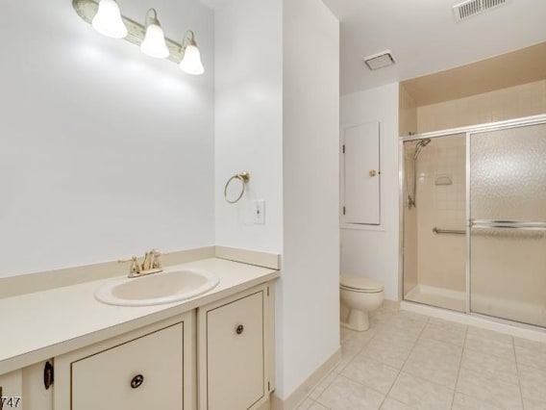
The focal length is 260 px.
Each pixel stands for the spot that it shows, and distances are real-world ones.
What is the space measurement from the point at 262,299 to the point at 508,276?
2587mm

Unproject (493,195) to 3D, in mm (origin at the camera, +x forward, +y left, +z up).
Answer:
(2396, -2047, 85)

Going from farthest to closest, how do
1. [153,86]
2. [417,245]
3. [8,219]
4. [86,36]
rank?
[417,245], [153,86], [86,36], [8,219]

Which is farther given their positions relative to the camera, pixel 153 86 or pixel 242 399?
pixel 153 86

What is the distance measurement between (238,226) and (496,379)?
1.86 metres

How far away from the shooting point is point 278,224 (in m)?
1.38

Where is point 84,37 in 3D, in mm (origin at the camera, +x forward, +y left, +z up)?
(1196, 855, 760)

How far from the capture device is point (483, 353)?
1.88 metres

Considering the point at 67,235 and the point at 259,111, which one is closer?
the point at 67,235

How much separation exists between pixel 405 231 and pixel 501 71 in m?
1.71

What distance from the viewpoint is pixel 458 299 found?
286 cm

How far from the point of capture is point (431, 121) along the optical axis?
3157mm

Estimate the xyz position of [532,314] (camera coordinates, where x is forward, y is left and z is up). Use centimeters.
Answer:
(224, -225, -95)

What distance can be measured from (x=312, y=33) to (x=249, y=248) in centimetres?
134

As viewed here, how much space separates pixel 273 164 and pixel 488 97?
2.90 m

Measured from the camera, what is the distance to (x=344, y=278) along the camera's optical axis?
238cm

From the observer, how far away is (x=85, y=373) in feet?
2.45

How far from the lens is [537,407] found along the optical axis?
1386 mm

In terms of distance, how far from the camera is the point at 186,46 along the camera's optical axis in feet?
4.60

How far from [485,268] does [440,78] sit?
1.89 meters

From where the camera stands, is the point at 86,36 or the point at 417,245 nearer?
the point at 86,36

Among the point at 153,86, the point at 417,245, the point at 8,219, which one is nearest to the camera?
the point at 8,219

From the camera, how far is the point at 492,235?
99.0 inches
